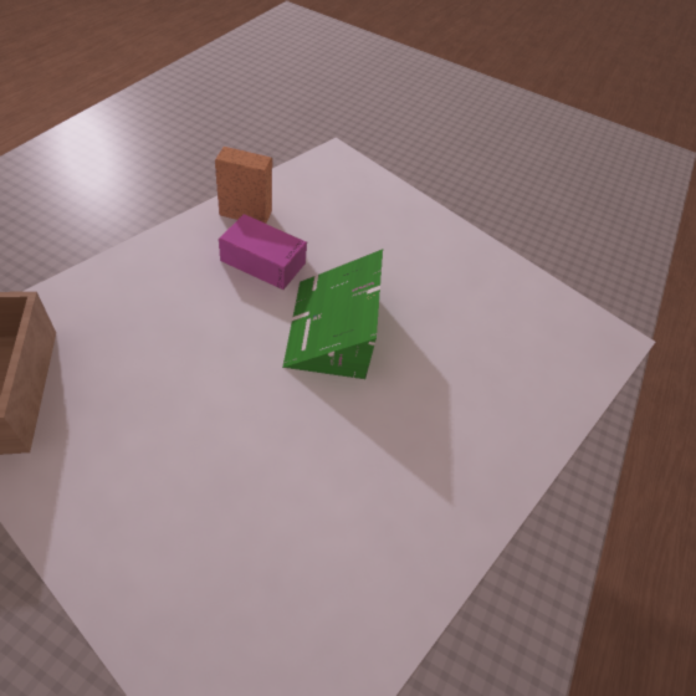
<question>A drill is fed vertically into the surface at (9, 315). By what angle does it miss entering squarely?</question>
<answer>90°.</answer>
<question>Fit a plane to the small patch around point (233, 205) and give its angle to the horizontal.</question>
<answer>90°.</answer>
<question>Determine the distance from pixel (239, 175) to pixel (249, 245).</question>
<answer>6.1 centimetres.</answer>
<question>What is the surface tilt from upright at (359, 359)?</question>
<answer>0°.</answer>
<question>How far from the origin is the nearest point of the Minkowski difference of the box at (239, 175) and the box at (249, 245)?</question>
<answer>1.8 centimetres.</answer>
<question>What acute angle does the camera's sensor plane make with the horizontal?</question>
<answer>38°.</answer>
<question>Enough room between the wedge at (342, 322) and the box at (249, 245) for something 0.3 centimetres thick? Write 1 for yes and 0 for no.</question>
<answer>1</answer>
